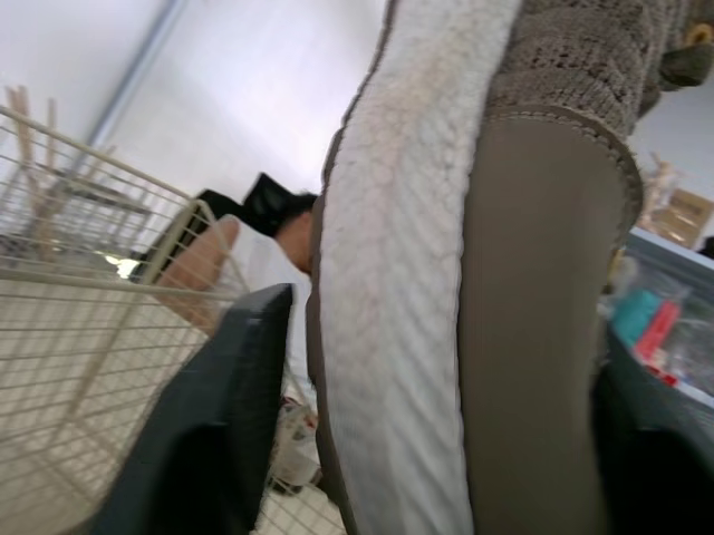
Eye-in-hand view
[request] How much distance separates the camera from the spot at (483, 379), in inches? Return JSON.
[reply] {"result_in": 2.5}
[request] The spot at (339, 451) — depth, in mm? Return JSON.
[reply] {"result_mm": 66}
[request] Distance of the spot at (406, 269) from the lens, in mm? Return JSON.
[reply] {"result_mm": 65}
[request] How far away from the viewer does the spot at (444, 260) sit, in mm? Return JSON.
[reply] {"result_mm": 66}
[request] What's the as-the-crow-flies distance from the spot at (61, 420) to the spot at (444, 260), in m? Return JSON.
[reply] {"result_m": 0.403}
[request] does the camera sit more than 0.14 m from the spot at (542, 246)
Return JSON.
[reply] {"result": false}
